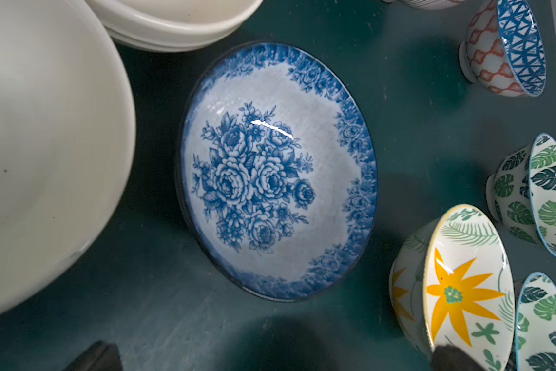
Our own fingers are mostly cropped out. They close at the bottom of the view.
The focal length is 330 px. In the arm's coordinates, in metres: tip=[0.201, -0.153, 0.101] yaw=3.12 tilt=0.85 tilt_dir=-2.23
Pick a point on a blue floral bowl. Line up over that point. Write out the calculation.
Blue floral bowl: at (276, 157)
Spot straight below the gripper: (177, 312)
Offset right in the image ≈ 0.052 m
Offset up in the image ≈ 0.082 m
Image right, in the arm's axes = (cos(yaw), sin(yaw)) = (cos(3.12), sin(3.12)) = (-1.000, 0.022)
Image up, in the arm's axes = (-sin(yaw), cos(yaw)) = (-0.022, -1.000)
Move = offset right · image right + offset up · image up = 0.052 · (-1.000, 0.022) + 0.082 · (-0.022, -1.000) = (-0.054, -0.081) m
New position = tip + move = (0.201, -0.153) + (-0.054, -0.081) = (0.147, -0.234) m
Length of the move = √((-0.054)² + (-0.081)²) = 0.097 m
Lined up already (within 0.02 m)? 0.097 ≥ 0.02, so no
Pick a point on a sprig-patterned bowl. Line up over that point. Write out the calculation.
Sprig-patterned bowl: at (529, 185)
Spot straight below the gripper: (177, 312)
Offset right in the image ≈ 0.319 m
Offset up in the image ≈ 0.083 m
Image right, in the arm's axes = (cos(yaw), sin(yaw)) = (cos(3.12), sin(3.12)) = (-1.000, 0.022)
Image up, in the arm's axes = (-sin(yaw), cos(yaw)) = (-0.022, -1.000)
Move = offset right · image right + offset up · image up = 0.319 · (-1.000, 0.022) + 0.083 · (-0.022, -1.000) = (-0.321, -0.076) m
New position = tip + move = (0.201, -0.153) + (-0.321, -0.076) = (-0.120, -0.229) m
Length of the move = √((-0.321)² + (-0.076)²) = 0.330 m
Lined up already (within 0.02 m)? 0.330 ≥ 0.02, so no
